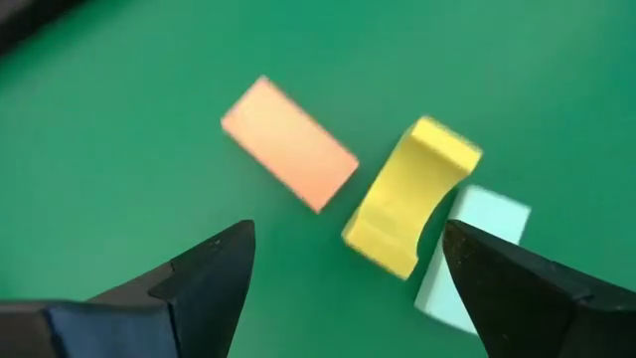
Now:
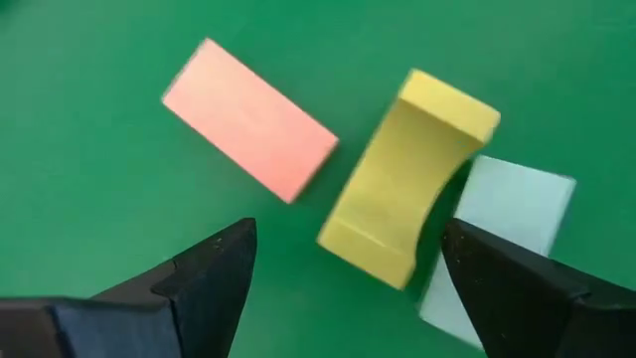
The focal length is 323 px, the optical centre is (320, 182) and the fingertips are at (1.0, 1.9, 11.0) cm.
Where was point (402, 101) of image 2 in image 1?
[411, 137]
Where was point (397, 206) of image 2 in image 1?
[405, 216]
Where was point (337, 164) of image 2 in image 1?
[356, 184]
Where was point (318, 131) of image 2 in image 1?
[344, 156]
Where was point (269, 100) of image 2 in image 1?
[308, 128]
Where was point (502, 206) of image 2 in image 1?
[482, 221]
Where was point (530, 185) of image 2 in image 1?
[503, 206]
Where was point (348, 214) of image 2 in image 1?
[367, 218]
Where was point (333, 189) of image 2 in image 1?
[352, 204]
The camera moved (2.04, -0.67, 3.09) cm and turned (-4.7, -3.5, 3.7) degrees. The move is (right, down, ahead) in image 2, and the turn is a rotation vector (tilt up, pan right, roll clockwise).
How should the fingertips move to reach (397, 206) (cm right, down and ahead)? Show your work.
Match in image 1: (405, 216)
Lens distortion: small
With the camera's turn undone = (405, 216) rotated by (4.7, 3.5, -3.7) degrees = (427, 184)
Disparity in x = 427 − 397 = 30 px
Pixels from centre = 427 − 320 = 107 px
Depth = (focal length × move right − pixels from centre × move ahead) / disparity = (323 × 2.04 − 107 × 3.09) / 30 = (658.92 − 330.63) / 30 = 328.29 / 30 = 10.9 cm
Right of the camera = (x − centre x) × depth / focal length = (397 − 320) × 10.9 / 323 = 2.6 cm
Down from the camera = (y − centre y) × depth / focal length = (206 − 182) × 10.9 / 323 = 0.8 cm
Offset = (right, down, depth) − fingertips = (2.6, 0.8, 10.9) − (1.0, 1.9, 11.0) = (1.6, -1.1, -0.1) cm
If I closed now, would that point be between the fingertips? maybe
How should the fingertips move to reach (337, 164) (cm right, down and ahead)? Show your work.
Match in image 1: (356, 184)
Lens distortion: small
With the camera's turn undone = (356, 184) rotated by (4.7, 3.5, -3.7) degrees = (375, 154)
Disparity in x = 375 − 337 = 38 px
Pixels from centre = 375 − 320 = 55 px
Depth = (focal length × move right − pixels from centre × move ahead) / disparity = (323 × 2.04 − 55 × 3.09) / 38 = (658.92 − 169.95) / 38 = 488.97 / 38 = 12.9 cm
Right of the camera = (x − centre x) × depth / focal length = (337 − 320) × 12.9 / 323 = 0.7 cm
Down from the camera = (y − centre y) × depth / focal length = (164 − 182) × 12.9 / 323 = -0.7 cm
Offset = (right, down, depth) − fingertips = (0.7, -0.7, 12.9) − (1.0, 1.9, 11.0) = (-0.3, -2.6, 1.9) cm
If I closed now, would that point be between the fingertips? no
